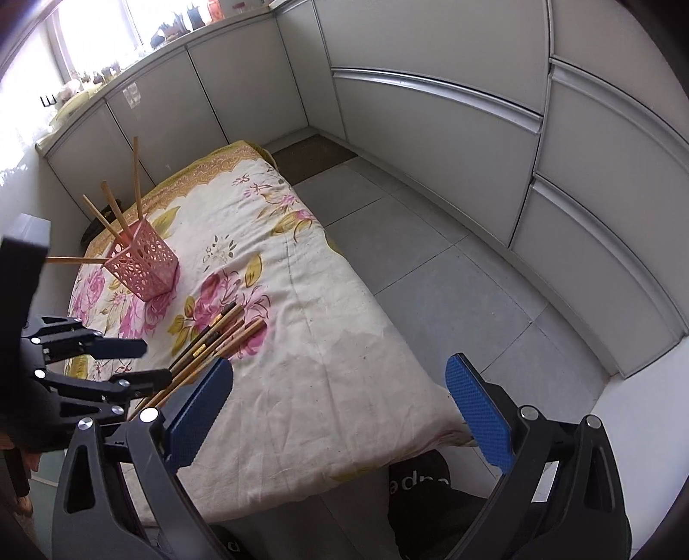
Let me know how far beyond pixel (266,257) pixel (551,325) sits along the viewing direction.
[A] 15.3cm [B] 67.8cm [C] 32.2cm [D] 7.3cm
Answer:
A
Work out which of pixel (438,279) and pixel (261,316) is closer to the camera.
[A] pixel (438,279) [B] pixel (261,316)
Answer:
B
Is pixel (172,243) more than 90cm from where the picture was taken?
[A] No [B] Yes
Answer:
A
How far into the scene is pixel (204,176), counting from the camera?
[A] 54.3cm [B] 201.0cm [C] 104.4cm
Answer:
A
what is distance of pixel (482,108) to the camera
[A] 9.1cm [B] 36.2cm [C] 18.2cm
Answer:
B
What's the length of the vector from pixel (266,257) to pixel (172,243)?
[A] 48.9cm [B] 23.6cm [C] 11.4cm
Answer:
B
